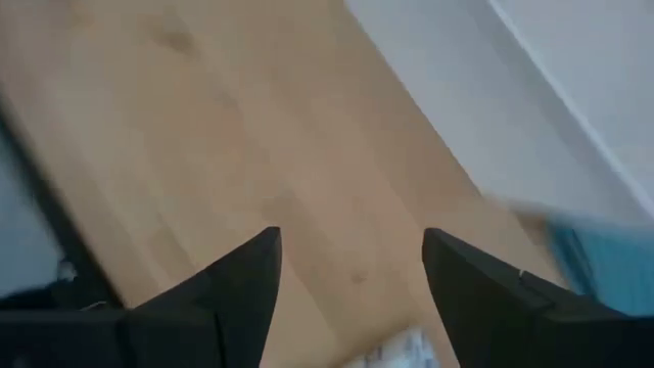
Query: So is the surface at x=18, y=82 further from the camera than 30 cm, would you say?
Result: yes
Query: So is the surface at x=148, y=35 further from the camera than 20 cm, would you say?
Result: yes
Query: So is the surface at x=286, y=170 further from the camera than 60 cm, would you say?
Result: no
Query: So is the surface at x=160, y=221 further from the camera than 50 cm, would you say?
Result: no
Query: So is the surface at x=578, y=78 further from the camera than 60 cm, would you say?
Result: no
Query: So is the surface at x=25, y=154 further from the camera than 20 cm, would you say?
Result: yes
